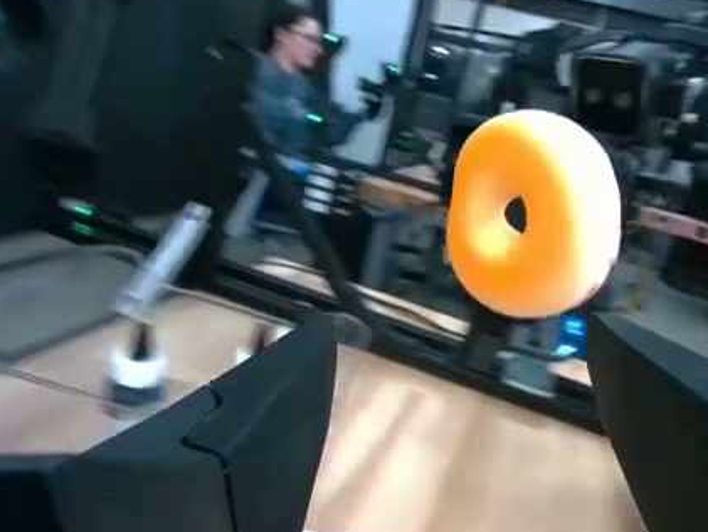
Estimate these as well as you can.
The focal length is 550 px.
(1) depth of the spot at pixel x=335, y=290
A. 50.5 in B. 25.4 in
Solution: B. 25.4 in
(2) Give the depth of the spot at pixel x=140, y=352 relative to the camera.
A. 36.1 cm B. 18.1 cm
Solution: A. 36.1 cm
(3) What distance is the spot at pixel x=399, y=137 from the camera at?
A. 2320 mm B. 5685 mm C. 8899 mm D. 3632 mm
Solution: A. 2320 mm
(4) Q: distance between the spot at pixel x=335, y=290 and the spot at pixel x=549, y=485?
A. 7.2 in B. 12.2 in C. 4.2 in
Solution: B. 12.2 in
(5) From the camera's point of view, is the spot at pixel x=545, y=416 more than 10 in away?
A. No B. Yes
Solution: B. Yes
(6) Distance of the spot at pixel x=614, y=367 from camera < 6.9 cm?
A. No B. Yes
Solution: A. No
